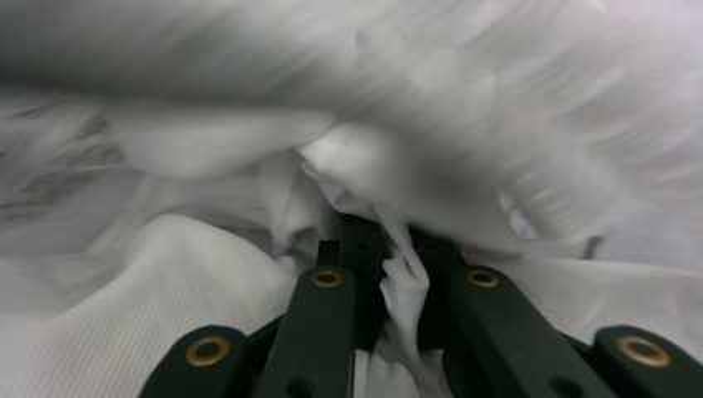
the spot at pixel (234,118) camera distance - 0.10 m
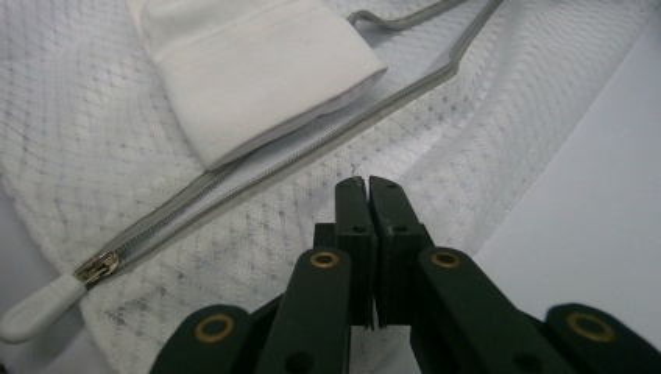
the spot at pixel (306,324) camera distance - 0.05 m
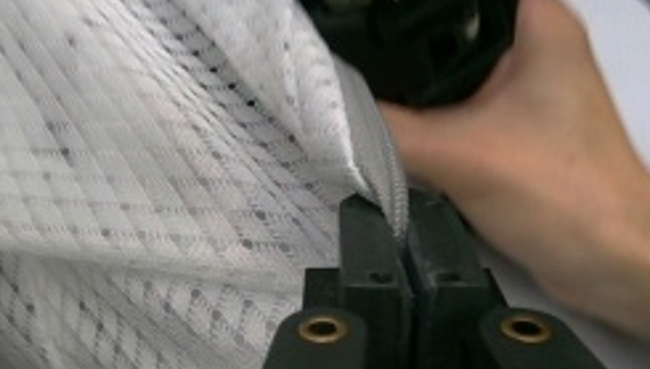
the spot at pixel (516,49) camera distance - 0.17 m
